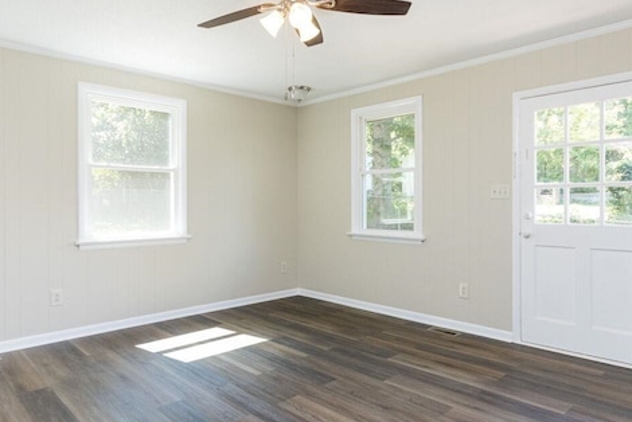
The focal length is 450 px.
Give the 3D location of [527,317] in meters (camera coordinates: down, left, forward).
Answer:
(0.86, -1.71, 3.63)

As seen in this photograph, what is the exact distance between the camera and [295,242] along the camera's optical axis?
220 inches

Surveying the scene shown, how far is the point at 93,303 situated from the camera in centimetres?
396

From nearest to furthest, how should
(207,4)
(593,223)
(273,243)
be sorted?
(207,4) < (593,223) < (273,243)

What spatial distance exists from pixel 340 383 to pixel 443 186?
209 centimetres

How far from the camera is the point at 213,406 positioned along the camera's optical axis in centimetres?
259

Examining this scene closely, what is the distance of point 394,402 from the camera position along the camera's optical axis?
2639 millimetres

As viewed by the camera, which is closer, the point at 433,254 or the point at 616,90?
the point at 616,90

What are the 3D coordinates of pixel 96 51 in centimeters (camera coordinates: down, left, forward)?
(-132, 181, 364)

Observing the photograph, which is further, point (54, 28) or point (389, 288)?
point (389, 288)

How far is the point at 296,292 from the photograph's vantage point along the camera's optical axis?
5571mm

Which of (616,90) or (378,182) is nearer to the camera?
(616,90)

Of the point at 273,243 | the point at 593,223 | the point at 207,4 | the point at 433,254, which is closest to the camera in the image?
the point at 207,4

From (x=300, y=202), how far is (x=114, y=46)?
277 centimetres

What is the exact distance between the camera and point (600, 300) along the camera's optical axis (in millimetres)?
3258

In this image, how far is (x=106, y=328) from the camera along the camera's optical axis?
13.2ft

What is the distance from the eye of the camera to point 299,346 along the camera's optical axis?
3645mm

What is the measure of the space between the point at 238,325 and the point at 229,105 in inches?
92.8

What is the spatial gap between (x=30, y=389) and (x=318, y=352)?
1926 millimetres

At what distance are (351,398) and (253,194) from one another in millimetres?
2944

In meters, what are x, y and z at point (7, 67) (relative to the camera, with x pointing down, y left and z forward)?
(-1.12, 2.41, 3.45)

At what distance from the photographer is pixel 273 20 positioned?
233 cm

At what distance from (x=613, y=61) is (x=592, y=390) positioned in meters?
2.23
